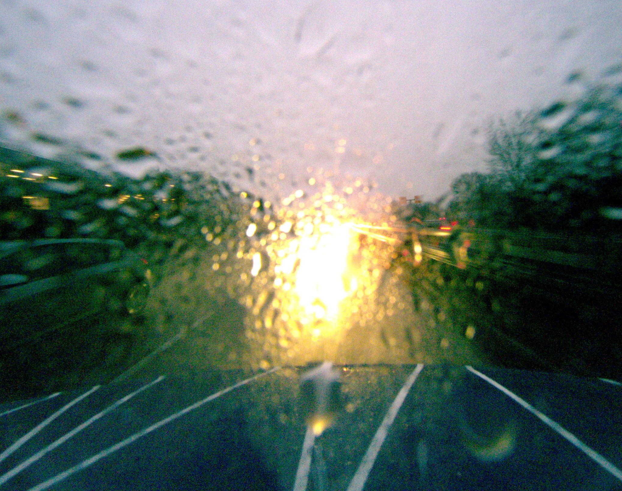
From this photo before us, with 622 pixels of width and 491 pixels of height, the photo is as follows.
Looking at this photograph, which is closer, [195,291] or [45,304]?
[45,304]

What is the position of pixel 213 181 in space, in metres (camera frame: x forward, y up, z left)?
(46.01, 10.66, 15.92)

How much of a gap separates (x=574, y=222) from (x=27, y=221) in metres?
44.2

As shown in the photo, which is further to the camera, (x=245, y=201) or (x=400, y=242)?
(x=245, y=201)

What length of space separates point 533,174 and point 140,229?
4372cm

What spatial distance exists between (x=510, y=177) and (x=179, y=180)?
42.9 m

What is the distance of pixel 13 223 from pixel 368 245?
22.9 m

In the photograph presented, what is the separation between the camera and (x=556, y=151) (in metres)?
23.6

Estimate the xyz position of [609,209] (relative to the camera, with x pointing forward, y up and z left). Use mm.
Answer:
(19020, 2661, -22225)

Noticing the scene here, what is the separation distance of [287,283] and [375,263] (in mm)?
4544

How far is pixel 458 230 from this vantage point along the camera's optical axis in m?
17.3

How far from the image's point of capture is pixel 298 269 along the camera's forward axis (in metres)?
10.5

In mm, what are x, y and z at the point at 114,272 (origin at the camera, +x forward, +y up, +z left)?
(4867, -438, 3268)

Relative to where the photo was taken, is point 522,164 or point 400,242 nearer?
point 400,242

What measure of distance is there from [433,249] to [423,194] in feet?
215

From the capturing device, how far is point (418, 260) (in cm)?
1075

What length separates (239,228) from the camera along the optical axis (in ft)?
215

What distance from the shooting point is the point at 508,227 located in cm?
3213

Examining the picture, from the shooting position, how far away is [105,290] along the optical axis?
4.60 m

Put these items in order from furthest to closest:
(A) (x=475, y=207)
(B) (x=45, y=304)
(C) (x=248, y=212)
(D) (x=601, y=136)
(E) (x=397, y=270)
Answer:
(C) (x=248, y=212), (A) (x=475, y=207), (D) (x=601, y=136), (E) (x=397, y=270), (B) (x=45, y=304)

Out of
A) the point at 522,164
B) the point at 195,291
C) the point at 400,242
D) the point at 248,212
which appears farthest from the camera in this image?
the point at 248,212

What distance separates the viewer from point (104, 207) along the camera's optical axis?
85.8 feet

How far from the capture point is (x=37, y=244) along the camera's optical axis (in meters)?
20.3
